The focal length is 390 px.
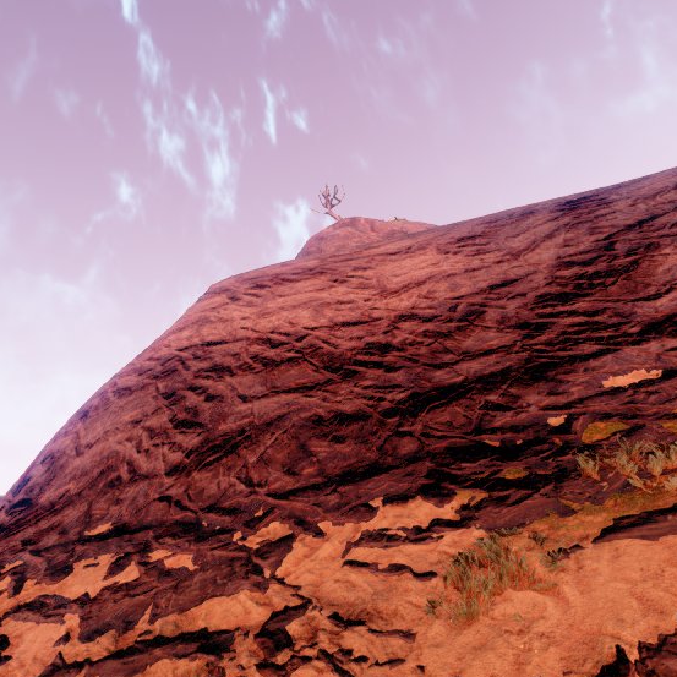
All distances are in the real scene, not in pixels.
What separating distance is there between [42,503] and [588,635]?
7.14 metres

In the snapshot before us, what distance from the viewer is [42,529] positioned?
5282 mm

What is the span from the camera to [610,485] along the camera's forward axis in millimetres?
2514

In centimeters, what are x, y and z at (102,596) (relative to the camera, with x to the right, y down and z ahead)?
(-191, 210, 327)

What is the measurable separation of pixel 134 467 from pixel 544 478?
5.39 metres

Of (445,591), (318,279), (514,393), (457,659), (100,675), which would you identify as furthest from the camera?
(318,279)

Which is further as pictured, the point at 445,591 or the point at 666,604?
the point at 445,591

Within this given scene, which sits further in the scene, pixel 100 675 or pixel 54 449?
pixel 54 449

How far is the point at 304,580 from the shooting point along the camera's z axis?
2.68 meters

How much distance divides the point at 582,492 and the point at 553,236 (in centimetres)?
742

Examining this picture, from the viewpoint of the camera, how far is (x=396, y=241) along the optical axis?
510 inches

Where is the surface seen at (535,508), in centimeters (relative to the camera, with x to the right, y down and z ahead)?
(130, 112, 256)

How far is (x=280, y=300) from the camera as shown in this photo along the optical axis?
10.2 metres

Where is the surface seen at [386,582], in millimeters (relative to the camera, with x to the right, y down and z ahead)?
(292, 1474, 2390)

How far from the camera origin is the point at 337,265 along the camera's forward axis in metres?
12.0

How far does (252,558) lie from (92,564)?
1849mm

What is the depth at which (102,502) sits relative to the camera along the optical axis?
5330 mm

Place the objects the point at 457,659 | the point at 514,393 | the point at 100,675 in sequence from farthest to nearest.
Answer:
1. the point at 514,393
2. the point at 100,675
3. the point at 457,659

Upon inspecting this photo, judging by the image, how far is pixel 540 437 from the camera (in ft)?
11.4

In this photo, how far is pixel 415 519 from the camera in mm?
3005

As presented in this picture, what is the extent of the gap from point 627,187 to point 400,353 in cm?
795

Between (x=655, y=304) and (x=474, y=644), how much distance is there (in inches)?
209

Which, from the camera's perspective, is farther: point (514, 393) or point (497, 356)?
point (497, 356)
